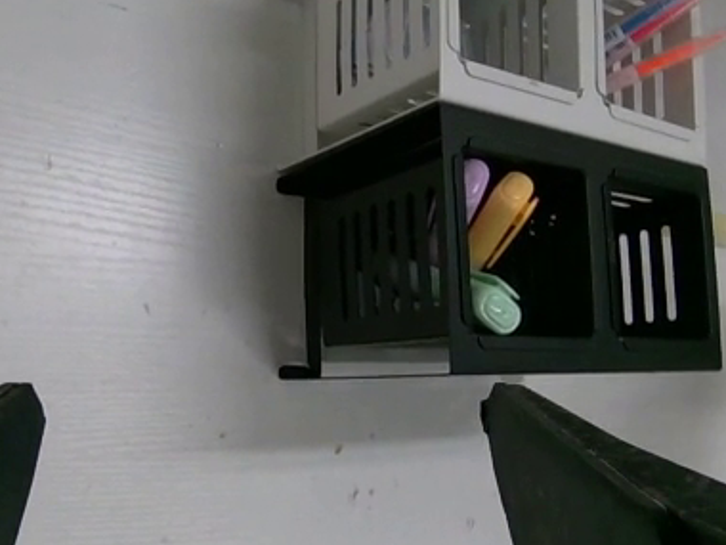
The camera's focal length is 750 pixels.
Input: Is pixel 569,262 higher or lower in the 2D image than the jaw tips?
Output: Higher.
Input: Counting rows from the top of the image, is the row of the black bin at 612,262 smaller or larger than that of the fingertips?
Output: Smaller.
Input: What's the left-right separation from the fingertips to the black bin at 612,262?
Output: Right 15 cm.
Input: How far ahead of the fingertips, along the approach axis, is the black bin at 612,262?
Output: Approx. 15 cm.
